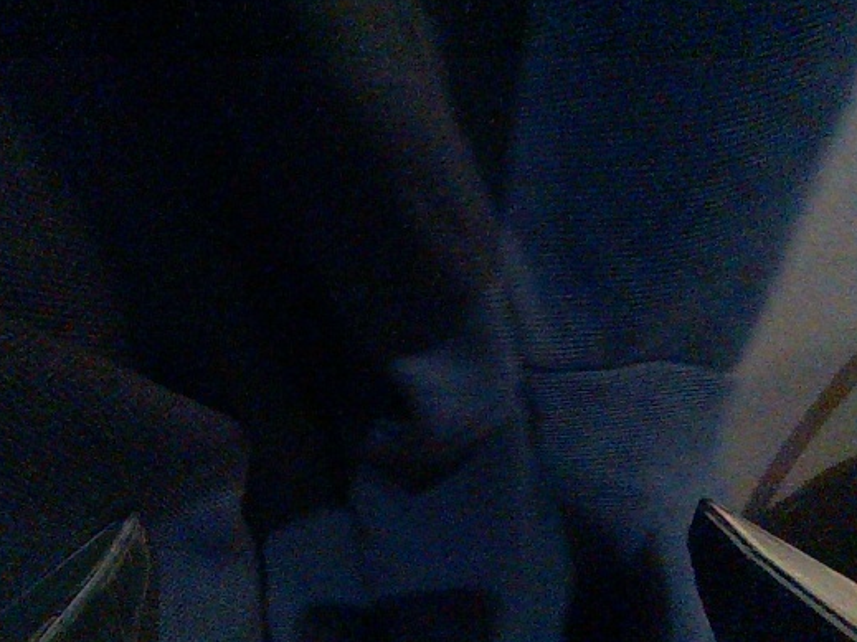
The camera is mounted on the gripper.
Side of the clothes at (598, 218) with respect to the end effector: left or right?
right
